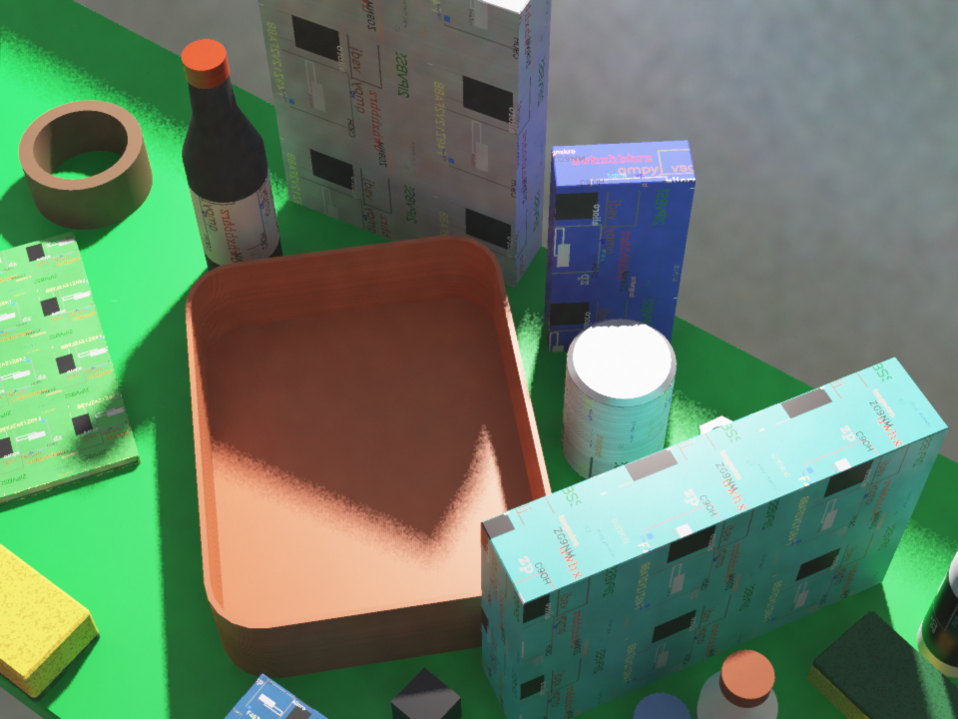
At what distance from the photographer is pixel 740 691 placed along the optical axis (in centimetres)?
88.0

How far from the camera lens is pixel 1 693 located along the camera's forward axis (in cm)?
189.5

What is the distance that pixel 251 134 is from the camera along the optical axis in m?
1.112

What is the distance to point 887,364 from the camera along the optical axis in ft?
3.094

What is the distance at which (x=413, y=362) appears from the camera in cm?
118.1

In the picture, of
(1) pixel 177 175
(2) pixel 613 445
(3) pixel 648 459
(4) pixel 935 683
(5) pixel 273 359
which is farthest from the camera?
(1) pixel 177 175

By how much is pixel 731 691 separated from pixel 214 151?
20.36 inches

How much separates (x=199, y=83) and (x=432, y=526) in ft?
1.134

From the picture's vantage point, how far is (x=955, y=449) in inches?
57.08

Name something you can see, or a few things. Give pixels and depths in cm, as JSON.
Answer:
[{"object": "box", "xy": [616, 236], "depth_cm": 108.2}, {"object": "bin", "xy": [355, 449], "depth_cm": 113.6}]

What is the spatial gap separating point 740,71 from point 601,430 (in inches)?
15.00

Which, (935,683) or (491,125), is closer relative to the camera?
(935,683)

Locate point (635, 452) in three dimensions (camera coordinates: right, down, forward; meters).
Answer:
(0.109, 0.065, 1.082)

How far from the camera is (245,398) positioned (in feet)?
3.816

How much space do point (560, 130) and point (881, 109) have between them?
1.146 ft

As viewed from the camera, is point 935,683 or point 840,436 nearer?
point 840,436

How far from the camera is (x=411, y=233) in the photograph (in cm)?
123.5

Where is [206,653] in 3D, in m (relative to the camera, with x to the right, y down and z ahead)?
(-0.183, 0.197, 1.046)
